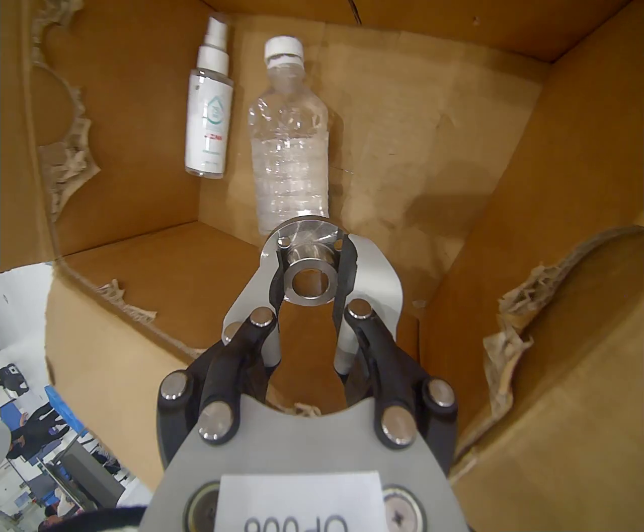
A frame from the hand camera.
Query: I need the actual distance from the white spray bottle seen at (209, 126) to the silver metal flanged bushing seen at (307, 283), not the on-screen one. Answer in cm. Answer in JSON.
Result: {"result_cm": 19.2}
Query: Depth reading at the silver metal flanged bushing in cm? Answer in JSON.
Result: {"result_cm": 14.1}
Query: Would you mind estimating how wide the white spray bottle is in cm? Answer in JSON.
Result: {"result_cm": 4.0}
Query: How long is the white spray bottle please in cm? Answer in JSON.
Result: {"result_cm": 14.9}
